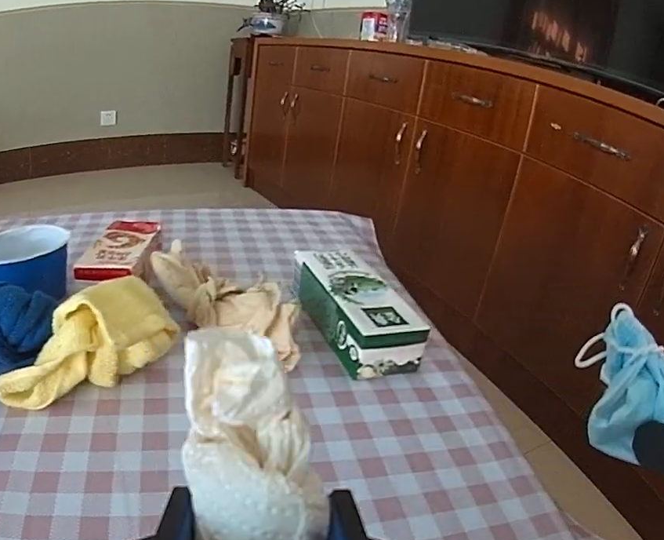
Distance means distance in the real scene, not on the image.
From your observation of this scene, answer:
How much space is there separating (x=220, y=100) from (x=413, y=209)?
68.40 inches

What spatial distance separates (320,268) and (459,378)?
135 mm

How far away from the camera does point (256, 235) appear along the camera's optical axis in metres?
0.53

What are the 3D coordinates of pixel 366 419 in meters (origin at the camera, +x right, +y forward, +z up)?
(0.022, 0.280, -0.089)

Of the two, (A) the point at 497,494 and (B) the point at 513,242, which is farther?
(B) the point at 513,242

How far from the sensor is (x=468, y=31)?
4.683 feet

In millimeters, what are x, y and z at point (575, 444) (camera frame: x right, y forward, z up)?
(567, 940, -356)

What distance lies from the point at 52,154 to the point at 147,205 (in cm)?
84.3

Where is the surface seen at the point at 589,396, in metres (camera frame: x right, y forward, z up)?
(0.569, 0.913, -0.237)

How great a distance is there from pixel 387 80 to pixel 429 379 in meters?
1.27

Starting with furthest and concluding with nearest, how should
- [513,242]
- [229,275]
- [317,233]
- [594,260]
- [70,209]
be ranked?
[70,209] > [513,242] > [594,260] > [317,233] > [229,275]

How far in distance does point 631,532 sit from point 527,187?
0.79 m

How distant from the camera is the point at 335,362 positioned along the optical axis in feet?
1.08

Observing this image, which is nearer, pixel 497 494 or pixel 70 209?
pixel 497 494

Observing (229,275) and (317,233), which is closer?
(229,275)

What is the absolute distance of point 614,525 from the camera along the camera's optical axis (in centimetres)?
78.5

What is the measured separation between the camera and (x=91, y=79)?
87.56 inches

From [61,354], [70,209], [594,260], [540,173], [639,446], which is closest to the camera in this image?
[639,446]

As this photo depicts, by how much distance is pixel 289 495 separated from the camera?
3.71 inches

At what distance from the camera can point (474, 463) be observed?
0.851ft

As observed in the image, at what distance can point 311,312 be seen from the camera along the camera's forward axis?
378 mm

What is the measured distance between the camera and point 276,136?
2055mm

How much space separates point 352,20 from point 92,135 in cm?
149.1
